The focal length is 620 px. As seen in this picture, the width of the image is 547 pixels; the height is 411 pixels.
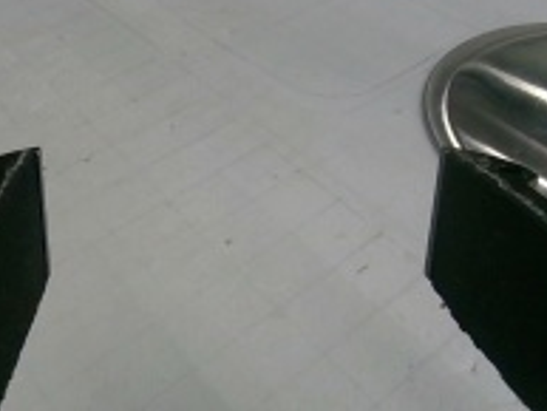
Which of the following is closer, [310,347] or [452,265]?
[452,265]

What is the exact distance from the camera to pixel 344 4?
0.322 m

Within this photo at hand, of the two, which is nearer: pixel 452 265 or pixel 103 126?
pixel 452 265

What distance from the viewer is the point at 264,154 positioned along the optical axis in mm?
243

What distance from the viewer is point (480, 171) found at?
0.325 feet

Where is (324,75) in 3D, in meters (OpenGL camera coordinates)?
(0.022, 0.059, -0.280)

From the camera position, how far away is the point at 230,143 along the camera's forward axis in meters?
0.246

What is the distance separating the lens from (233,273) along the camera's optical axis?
204 millimetres

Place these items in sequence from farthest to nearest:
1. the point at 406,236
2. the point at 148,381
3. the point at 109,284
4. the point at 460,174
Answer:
the point at 406,236, the point at 109,284, the point at 148,381, the point at 460,174

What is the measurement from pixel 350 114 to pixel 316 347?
10.9 cm

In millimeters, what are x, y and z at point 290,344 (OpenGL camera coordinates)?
(4, -41, -188)

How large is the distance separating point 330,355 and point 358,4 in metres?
0.202

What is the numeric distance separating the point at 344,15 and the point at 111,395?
0.723 feet

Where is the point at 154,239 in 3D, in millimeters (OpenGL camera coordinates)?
(-42, -12, -211)

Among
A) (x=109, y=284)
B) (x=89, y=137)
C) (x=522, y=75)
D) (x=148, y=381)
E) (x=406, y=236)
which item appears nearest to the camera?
(x=148, y=381)

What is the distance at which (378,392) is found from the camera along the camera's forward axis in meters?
0.180

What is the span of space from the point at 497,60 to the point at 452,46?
2.3 centimetres

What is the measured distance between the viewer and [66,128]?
24.8 cm

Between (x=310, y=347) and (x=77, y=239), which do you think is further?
(x=77, y=239)

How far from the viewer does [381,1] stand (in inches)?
12.77

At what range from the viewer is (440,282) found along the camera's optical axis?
0.122 meters

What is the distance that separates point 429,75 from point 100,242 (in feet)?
0.532

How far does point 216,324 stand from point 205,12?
7.26 inches
